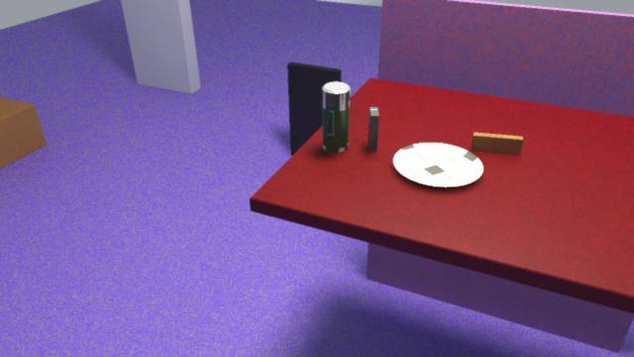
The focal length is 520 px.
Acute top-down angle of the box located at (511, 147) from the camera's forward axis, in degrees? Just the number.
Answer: 78
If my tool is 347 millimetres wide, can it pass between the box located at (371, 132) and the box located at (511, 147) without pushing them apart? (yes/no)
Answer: No.
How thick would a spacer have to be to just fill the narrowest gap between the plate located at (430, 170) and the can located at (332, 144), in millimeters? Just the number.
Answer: 98
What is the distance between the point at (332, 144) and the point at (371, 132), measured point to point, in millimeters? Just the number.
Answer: 81
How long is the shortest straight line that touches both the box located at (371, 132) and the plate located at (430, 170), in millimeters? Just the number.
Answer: 43
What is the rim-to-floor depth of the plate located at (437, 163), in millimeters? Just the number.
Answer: 9
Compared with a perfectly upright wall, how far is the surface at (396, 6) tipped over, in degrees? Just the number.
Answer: 0
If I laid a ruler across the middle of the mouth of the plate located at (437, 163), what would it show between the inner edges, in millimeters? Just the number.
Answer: 164
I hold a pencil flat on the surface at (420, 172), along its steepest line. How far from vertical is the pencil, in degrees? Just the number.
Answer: 90
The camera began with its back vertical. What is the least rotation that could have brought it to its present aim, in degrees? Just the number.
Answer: 32
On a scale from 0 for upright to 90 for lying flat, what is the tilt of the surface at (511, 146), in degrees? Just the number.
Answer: 0
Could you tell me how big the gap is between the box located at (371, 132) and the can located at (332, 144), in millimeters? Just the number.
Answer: 41
